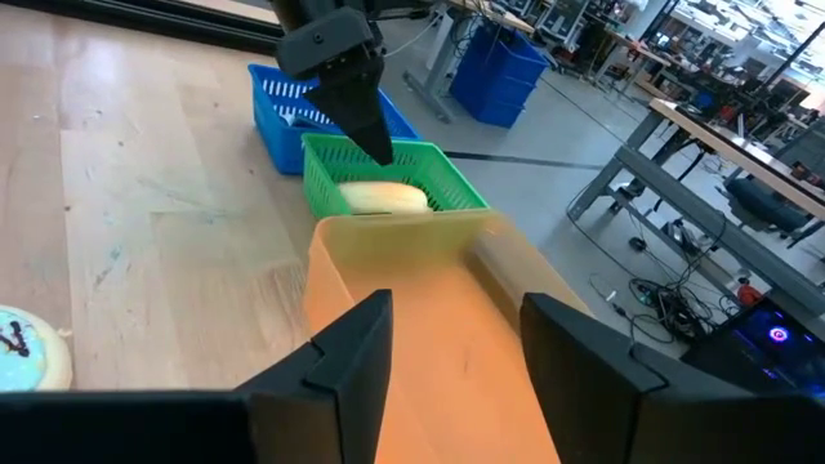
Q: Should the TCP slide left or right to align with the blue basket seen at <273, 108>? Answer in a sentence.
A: Relative to the end effector, the blue basket seen at <273, 108> falls on the left.
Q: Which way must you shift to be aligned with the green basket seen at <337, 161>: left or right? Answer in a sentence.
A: To center on the green basket seen at <337, 161>, the arm must translate left.
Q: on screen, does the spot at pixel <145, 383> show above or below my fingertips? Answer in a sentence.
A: The spot at pixel <145, 383> appears below the fingertips in the photo.
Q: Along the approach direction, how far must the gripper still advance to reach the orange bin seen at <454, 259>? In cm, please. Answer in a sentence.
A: Along the gripper's pointing direction, the orange bin seen at <454, 259> lies ahead of the fingertips by 25.8 cm.
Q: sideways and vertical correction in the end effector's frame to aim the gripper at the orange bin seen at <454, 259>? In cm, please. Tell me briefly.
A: Go 2.5 cm right and 10.3 cm down.
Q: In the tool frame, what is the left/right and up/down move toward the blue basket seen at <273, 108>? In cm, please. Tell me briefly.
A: Go 13.6 cm left and 3.0 cm up.
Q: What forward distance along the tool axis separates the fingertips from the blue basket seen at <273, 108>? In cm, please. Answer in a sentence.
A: The forward distance from the fingertips along the gripper's pointing direction to the blue basket seen at <273, 108> is 28.8 cm.
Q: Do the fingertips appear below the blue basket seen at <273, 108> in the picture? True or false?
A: True.
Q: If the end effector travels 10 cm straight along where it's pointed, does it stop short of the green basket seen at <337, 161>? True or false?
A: true
